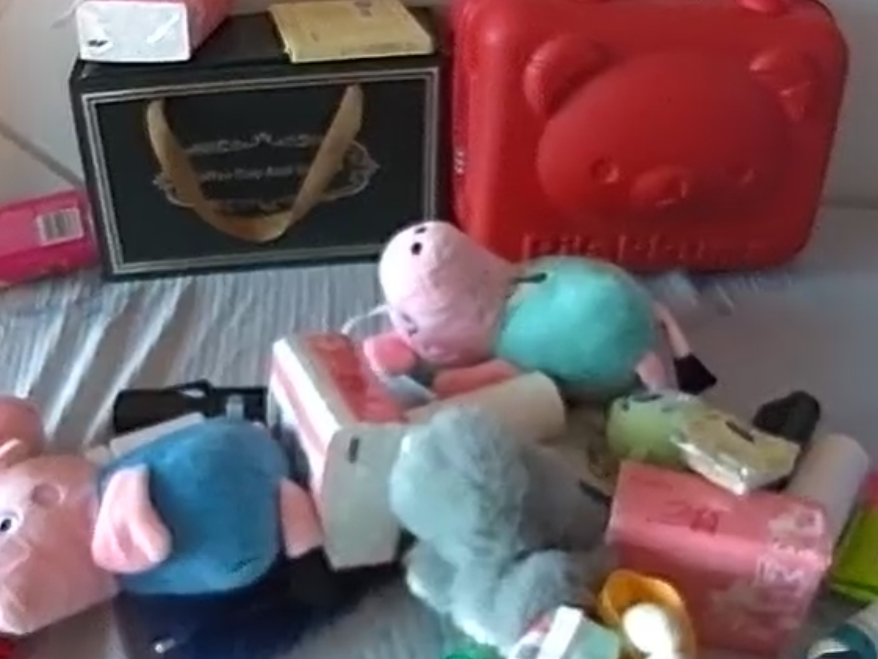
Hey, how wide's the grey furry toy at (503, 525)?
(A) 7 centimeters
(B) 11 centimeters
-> (B)
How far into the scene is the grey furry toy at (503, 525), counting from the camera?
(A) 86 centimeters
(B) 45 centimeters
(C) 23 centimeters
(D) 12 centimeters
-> (B)
